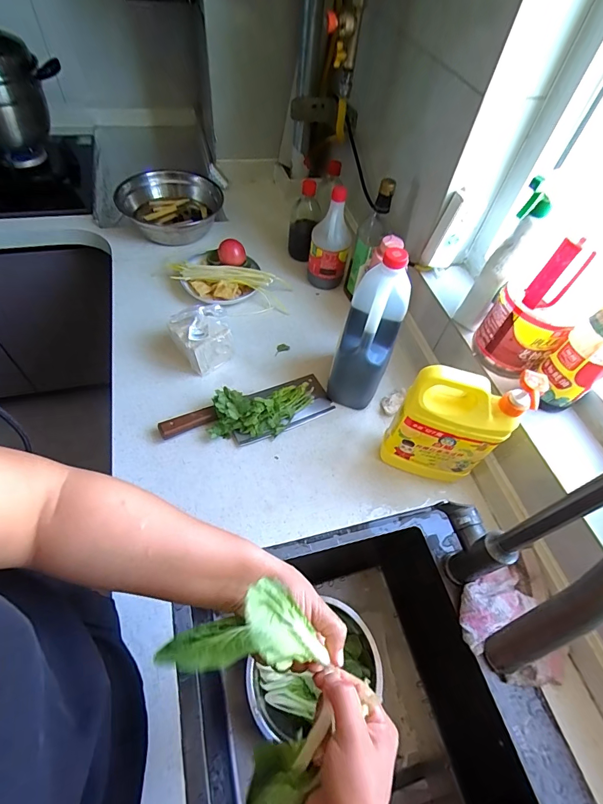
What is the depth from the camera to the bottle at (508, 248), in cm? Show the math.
Edges: (544, 179), (459, 326)
Actual span parallel to the image plane ≈ 25.8 cm
Span in the image = √((544 − 459)² + (326 − 179)²) = 170 px
Focal length ≈ 390 px
Distance from the camera = focal length × actual span ÷ span in the image = 390 × 25.8 ÷ 170 = 59.2 cm
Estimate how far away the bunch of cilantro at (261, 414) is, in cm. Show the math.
Edges: (213, 404), (314, 400)
Actual span parallel to the image plane ≈ 17.4 cm
Span in the image = √((314 − 213)² + (404 − 400)²) = 101 px
Distance from the camera = focal length × actual span ÷ span in the image = 390 × 17.4 ÷ 101 = 67.2 cm
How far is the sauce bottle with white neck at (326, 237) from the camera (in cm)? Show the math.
Edges: (339, 184), (324, 290)
Actual span parallel to the image plane ≈ 23.2 cm
Span in the image = √((339 − 324)² + (290 − 184)²) = 107 px
Distance from the camera = focal length × actual span ÷ span in the image = 390 × 23.2 ÷ 107 = 84.6 cm
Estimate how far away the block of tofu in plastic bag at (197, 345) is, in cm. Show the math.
Edges: (188, 308), (217, 369)
Actual span parallel to the image plane ≈ 12.4 cm
Span in the image = √((217 − 188)² + (369 − 308)²) = 68 px
Distance from the camera = focal length × actual span ÷ span in the image = 390 × 12.4 ÷ 68 = 71.1 cm
